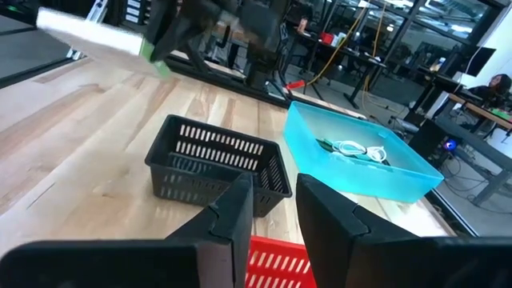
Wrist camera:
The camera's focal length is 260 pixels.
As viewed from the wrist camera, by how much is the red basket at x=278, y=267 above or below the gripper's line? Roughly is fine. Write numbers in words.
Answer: down: twelve centimetres
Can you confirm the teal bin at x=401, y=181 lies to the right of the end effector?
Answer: yes
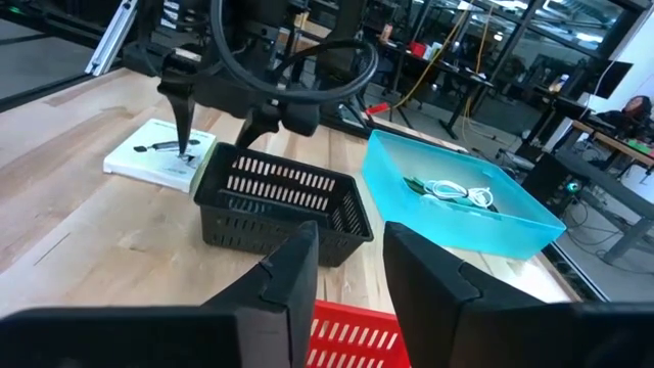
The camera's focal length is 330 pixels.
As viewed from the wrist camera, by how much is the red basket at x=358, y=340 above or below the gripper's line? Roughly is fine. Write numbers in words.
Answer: down: twelve centimetres
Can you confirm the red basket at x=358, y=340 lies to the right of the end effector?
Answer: yes
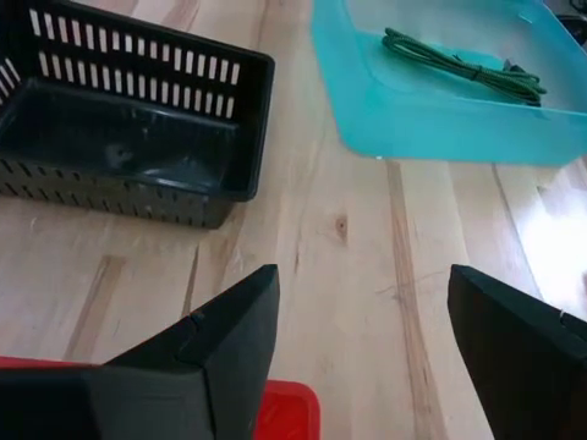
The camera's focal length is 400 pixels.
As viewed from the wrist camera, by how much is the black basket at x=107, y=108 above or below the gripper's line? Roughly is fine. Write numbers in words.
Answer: up: three centimetres
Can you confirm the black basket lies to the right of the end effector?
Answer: no
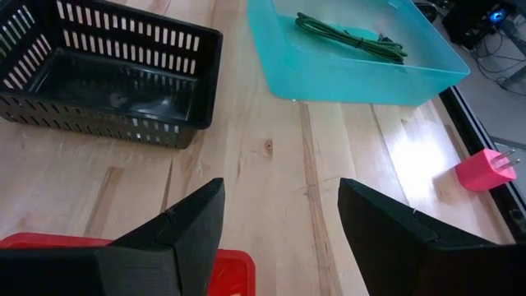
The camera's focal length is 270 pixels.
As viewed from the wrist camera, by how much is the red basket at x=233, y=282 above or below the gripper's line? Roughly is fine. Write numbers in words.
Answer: down: seven centimetres
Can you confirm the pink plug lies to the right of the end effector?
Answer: yes
